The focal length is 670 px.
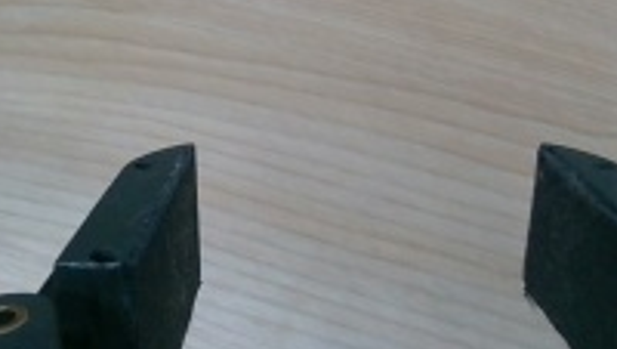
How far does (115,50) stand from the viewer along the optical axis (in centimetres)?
21.3

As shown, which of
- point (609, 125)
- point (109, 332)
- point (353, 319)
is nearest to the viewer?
point (109, 332)

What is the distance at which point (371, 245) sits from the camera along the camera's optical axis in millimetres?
169

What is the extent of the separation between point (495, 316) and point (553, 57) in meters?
0.09

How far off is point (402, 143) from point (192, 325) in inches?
2.90

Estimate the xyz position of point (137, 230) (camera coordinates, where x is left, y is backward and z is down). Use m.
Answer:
(0.020, -0.079, 0.006)

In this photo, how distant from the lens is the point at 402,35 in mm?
207

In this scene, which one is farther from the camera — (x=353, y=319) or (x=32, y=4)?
(x=32, y=4)

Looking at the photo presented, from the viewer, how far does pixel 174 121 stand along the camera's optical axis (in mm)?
195

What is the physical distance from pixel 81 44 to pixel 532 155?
0.14m

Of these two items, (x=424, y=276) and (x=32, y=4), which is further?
(x=32, y=4)

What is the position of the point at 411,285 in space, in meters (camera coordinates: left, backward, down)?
(-0.025, -0.162, 0.027)

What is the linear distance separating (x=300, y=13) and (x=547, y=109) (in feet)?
0.27

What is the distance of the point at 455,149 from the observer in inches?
7.20

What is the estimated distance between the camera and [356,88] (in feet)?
0.65

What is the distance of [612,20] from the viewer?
0.672 ft

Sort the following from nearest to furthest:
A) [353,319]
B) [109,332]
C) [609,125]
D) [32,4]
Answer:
[109,332] → [353,319] → [609,125] → [32,4]

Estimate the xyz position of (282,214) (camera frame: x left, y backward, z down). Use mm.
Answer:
(7, -175, 10)

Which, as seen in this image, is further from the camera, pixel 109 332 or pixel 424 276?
pixel 424 276

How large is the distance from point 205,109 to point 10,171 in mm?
58

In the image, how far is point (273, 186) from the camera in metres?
0.18

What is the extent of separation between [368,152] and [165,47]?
7.6cm

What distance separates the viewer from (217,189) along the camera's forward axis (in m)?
0.18
